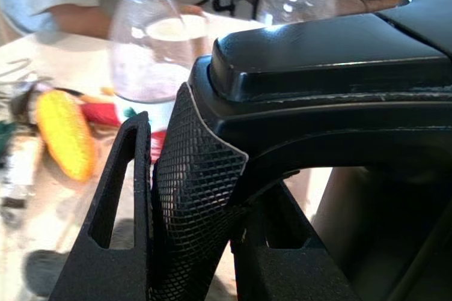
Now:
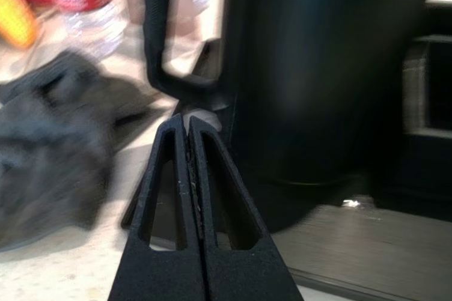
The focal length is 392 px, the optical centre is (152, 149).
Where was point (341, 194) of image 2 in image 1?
out of view
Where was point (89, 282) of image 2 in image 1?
out of view
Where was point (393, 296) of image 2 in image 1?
out of view
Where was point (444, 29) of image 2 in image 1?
out of view
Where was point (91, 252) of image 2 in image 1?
out of view
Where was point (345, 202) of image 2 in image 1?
out of view
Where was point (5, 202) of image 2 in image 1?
out of view
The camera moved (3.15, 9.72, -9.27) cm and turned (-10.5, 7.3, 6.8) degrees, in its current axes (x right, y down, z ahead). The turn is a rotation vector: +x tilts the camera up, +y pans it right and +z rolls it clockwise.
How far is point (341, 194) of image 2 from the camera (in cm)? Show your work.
Match in image 1: out of view, so can't triangulate
Depth ≈ 28.9 cm
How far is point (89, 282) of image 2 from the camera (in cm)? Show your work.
Match in image 1: out of view, so can't triangulate
Depth ≈ 27.6 cm
